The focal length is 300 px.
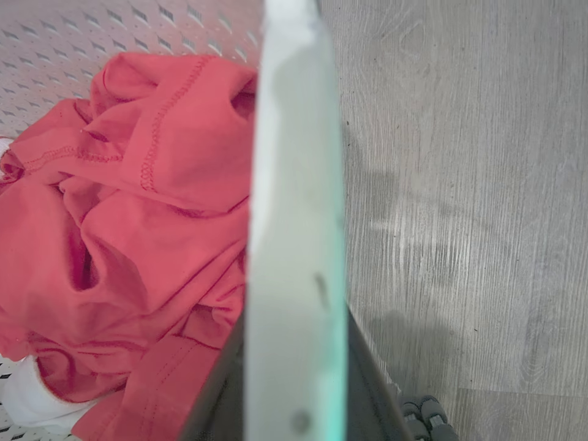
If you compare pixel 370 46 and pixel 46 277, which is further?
pixel 370 46

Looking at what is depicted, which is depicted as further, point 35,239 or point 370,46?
point 370,46

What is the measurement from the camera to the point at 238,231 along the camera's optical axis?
0.135 m

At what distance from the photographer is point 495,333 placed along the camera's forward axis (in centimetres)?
32.4

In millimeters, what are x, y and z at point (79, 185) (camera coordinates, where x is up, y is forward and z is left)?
(17, 145, 105)

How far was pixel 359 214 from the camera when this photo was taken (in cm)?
34.8

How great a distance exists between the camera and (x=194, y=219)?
134mm

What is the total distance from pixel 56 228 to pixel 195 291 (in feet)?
0.256

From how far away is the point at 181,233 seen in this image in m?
0.133

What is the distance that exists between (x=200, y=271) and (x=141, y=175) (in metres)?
0.051

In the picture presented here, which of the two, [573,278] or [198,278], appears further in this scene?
[573,278]

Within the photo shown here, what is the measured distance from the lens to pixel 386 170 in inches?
13.56

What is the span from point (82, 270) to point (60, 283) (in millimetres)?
11

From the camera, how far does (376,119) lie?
1.137 feet

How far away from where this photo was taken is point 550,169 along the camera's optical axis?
12.52 inches

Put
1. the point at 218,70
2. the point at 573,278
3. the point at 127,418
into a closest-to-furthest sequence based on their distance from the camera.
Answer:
the point at 218,70, the point at 127,418, the point at 573,278

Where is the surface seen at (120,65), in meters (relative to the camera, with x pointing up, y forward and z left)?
(0.070, 0.133, 0.079)

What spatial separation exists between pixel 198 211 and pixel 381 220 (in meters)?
0.252

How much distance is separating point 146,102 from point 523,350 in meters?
0.412

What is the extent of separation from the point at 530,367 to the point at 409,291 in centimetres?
15.2

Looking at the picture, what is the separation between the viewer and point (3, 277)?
0.502 ft

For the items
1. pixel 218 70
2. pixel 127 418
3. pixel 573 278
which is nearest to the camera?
pixel 218 70

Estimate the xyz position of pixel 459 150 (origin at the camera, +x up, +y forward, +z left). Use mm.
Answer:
(77, 332, -182)
